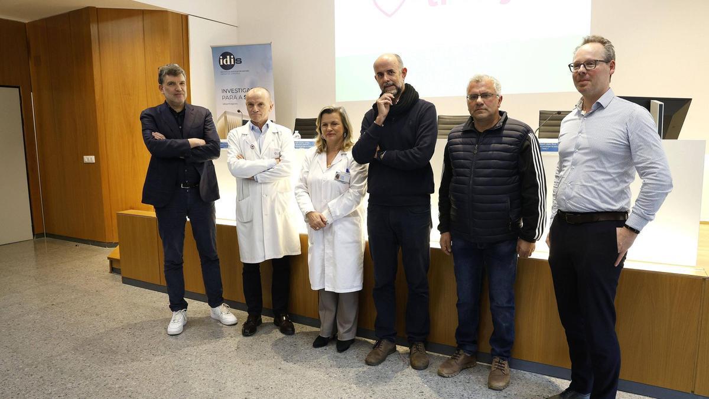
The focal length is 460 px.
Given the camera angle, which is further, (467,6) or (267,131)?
(467,6)

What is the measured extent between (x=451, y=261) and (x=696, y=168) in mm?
1318

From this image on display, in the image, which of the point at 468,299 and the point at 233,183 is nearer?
the point at 468,299

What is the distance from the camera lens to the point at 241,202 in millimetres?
3018

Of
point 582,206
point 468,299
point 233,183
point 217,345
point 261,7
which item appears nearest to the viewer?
point 582,206

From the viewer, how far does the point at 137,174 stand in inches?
233

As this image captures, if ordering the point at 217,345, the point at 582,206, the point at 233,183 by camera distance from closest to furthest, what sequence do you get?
the point at 582,206
the point at 217,345
the point at 233,183

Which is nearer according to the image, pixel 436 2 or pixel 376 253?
pixel 376 253

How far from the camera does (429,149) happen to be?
236 cm

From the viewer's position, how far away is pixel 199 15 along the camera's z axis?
6.14 metres

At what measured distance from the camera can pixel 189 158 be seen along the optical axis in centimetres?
302

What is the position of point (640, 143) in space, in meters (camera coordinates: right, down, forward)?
(1.11, -0.22, 1.78)

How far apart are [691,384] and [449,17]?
4236 millimetres

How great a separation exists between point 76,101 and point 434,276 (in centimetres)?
525

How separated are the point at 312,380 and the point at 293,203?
1237 mm

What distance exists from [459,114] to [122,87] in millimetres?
4209

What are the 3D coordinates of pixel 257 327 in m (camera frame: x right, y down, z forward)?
(-0.67, 0.88, 3.16)

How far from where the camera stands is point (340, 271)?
266cm

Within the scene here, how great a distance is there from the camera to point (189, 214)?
3.13 m

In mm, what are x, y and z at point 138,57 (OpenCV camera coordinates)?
(-2741, -1808, 5801)

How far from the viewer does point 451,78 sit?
17.4 feet

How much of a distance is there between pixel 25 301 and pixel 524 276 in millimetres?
3902

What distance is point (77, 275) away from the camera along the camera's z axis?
454 cm
